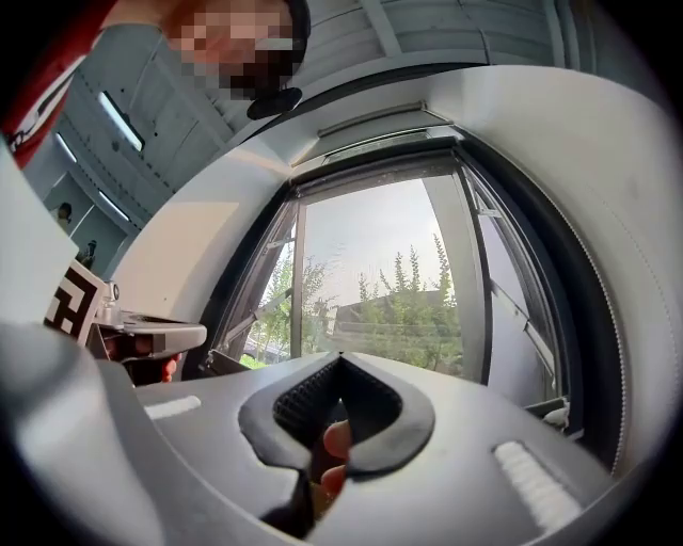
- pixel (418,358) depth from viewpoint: 17.8 inches
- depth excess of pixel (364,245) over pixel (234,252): 5.7 inches
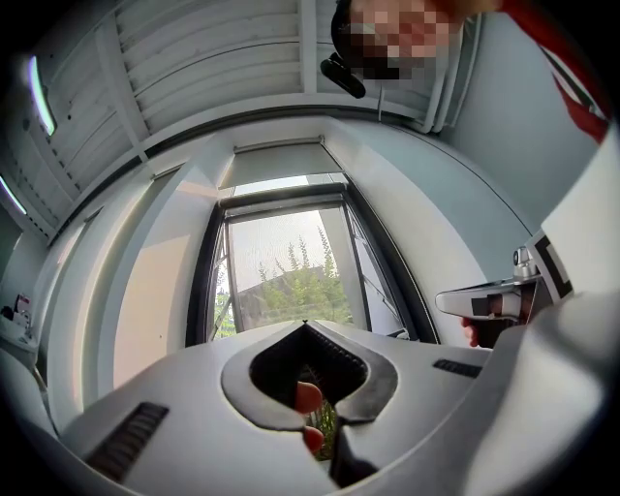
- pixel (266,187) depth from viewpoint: 29.4 inches
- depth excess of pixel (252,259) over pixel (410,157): 9.2 inches
